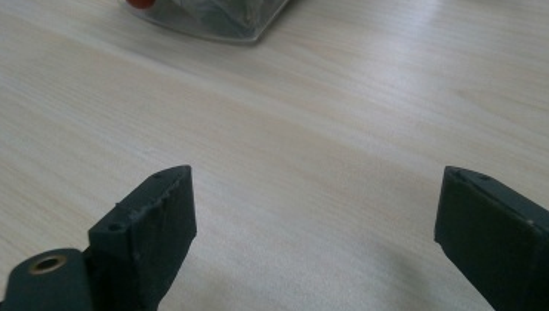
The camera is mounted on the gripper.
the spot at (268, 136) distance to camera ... 15.4 centimeters
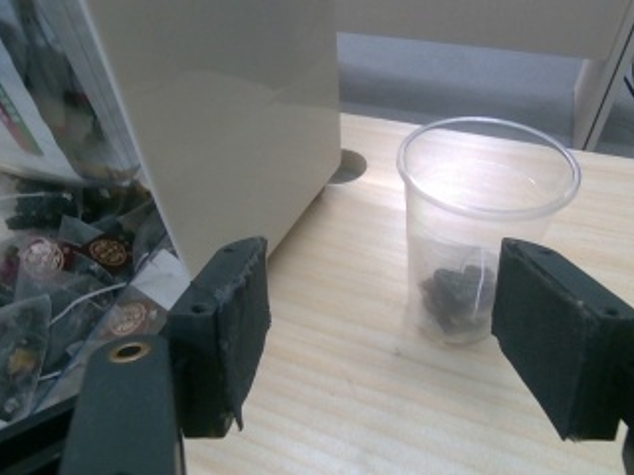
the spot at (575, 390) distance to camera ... 7.0 centimeters
